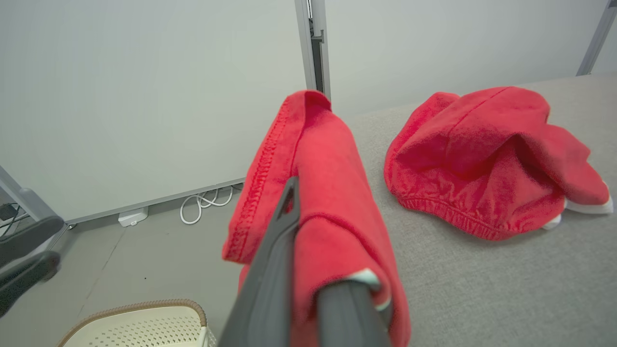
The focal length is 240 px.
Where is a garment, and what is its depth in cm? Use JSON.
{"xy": [487, 167], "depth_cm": 20.7}
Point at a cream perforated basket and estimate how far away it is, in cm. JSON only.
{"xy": [166, 322], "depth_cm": 45.7}
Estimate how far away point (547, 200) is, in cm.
19.6
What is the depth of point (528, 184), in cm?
18.6
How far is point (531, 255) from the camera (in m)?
0.204
